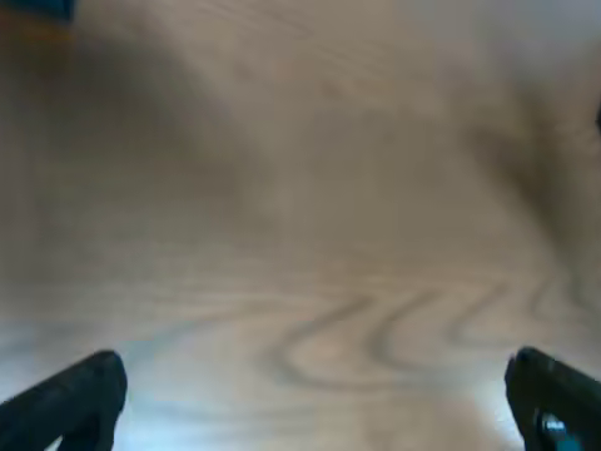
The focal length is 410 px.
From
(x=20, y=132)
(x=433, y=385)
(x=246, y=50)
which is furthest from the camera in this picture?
(x=433, y=385)

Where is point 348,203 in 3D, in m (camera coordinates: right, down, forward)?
(0.043, -0.019, 0.355)

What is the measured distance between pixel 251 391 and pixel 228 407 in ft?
0.06

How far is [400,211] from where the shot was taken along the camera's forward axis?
1.256ft

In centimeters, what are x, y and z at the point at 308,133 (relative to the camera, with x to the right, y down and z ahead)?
(0.7, -7.8, 34.5)

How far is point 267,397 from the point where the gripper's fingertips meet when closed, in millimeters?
223

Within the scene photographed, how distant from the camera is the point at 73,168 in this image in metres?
0.26

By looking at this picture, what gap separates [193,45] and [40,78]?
0.10 metres

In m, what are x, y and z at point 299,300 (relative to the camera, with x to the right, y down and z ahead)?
(0.000, 0.058, 0.320)

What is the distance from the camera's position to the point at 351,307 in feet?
1.12

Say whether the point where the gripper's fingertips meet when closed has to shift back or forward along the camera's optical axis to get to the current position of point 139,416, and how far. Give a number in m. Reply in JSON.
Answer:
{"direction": "forward", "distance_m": 0.160}

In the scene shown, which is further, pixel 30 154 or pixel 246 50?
pixel 246 50

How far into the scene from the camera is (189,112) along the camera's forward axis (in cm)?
29.7

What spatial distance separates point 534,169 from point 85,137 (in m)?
0.50

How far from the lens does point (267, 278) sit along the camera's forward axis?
0.31m

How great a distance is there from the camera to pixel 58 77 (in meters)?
0.26

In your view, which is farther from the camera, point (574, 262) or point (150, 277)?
point (574, 262)

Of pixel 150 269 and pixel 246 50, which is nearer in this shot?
pixel 150 269

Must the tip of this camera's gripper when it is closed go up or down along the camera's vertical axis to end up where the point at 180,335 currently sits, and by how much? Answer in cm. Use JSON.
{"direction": "down", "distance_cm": 3.9}

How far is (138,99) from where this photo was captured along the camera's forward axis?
282 millimetres

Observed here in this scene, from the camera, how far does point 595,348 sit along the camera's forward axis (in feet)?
1.71

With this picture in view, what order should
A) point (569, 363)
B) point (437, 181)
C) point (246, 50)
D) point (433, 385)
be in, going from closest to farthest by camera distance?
point (246, 50)
point (433, 385)
point (437, 181)
point (569, 363)

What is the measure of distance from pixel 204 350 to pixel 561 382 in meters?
0.24

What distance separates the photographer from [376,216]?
1.208 ft

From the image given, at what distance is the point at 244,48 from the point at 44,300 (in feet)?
0.75

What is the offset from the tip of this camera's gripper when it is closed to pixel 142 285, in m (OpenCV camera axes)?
(-0.105, 0.005, 0.171)

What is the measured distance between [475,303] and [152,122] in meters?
0.35
